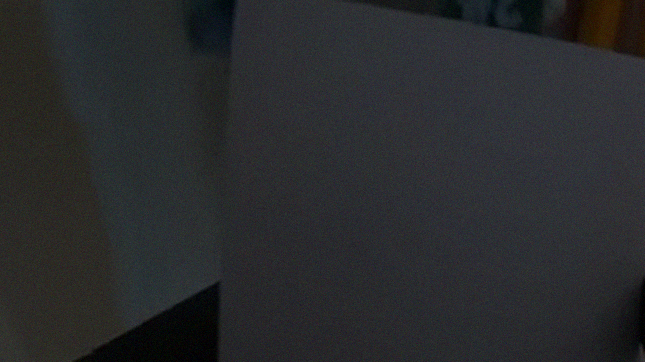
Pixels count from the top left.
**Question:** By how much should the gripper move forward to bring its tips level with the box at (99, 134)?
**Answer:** approx. 0.041 metres

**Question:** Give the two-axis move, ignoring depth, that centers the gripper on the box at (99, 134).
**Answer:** left 0.075 metres, up 0.018 metres

